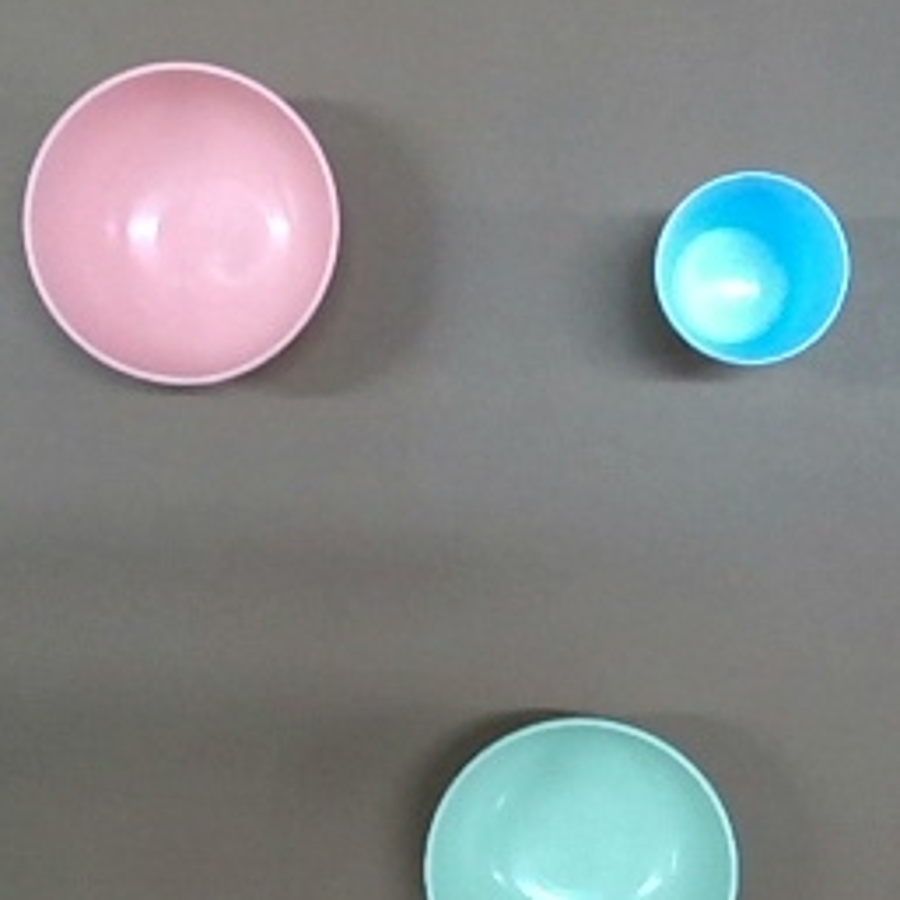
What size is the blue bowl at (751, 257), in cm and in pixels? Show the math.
Physical span ≈ 8.5 cm
Edge pixels: (683, 337), (819, 200)
Span in the image = √((819 − 683)² + (337 − 200)²) = 193 px
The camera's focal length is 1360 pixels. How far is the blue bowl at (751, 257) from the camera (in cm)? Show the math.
Depth = focal length × physical span ÷ span in the image = 1360 × 8.5 ÷ 193 = 59.9 cm
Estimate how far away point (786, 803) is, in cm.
63.1
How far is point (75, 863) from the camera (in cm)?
64.1
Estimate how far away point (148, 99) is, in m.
0.580
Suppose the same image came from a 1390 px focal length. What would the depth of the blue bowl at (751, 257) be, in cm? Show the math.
Depth = focal length × physical span ÷ span in the image = 1390 × 8.5 ÷ 193 = 61.2 cm
